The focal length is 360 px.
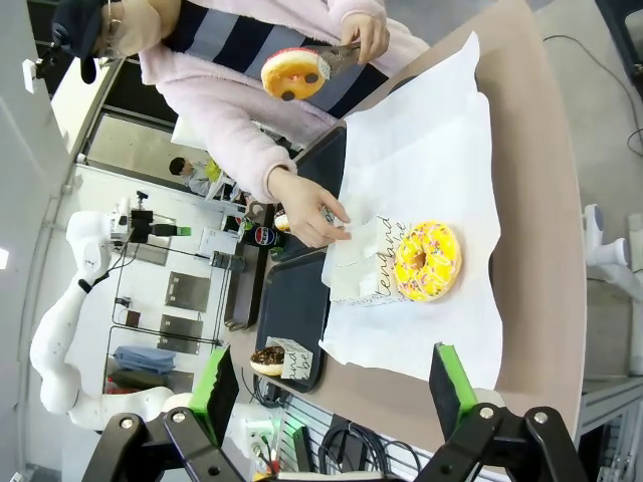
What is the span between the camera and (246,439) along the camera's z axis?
3.292 feet

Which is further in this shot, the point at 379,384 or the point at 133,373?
the point at 133,373

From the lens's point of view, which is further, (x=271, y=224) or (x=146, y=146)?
(x=146, y=146)

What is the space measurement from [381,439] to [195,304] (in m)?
4.315

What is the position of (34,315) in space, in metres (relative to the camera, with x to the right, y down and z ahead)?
(-3.762, 0.886, 3.644)

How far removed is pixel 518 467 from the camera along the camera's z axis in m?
0.080

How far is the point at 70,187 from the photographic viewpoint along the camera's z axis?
435.6 centimetres

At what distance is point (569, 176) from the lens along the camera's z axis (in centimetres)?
28.9

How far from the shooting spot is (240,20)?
648 millimetres

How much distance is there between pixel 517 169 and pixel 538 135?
0.045 metres

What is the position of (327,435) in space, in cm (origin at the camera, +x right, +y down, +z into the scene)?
(1.1, 43.3, 76.7)

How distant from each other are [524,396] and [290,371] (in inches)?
16.40

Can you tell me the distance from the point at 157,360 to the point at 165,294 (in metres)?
0.877

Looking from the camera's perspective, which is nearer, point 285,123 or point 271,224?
point 285,123

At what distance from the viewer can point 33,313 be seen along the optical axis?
363.8 cm

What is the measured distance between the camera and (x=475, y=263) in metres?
0.346

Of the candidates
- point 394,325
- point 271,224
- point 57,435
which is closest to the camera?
point 394,325

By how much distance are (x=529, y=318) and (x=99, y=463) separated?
0.341 metres

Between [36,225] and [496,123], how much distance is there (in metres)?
5.097

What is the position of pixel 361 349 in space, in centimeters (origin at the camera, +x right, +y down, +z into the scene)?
(5.1, 13.4, 46.6)

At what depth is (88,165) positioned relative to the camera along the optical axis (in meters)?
4.576

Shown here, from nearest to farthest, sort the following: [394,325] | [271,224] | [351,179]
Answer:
1. [394,325]
2. [351,179]
3. [271,224]

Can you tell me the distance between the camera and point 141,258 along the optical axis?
4385 millimetres
